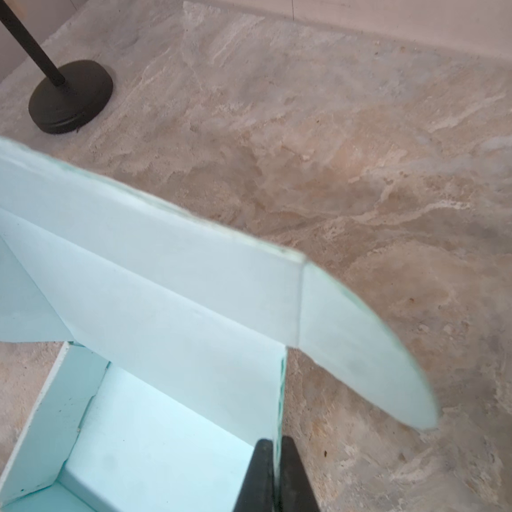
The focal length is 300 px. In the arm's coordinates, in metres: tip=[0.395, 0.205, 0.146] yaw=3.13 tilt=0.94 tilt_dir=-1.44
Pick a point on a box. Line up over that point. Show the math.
Box: pixel (178, 305)
Where the gripper would land: (299, 449)
Error right in the image ≈ -0.032 m
Error up in the image ≈ 0.047 m
Image right, in the arm's axes = (cos(yaw), sin(yaw)) = (cos(3.13), sin(3.13)) = (-1.000, 0.012)
Image up, in the arm's axes = (-sin(yaw), cos(yaw)) = (-0.012, -1.000)
Move = error right × image right + error up × image up = -0.032 × (-1.000, 0.012) + 0.047 × (-0.012, -1.000) = (0.031, -0.047) m
Target = tip + move = (0.395, 0.205) + (0.031, -0.047) = (0.426, 0.158) m
Distance to move = √(0.031² + (-0.047)²) = 0.056 m
Lined up already (within 0.02 m)? 0.056 ≥ 0.02, so no
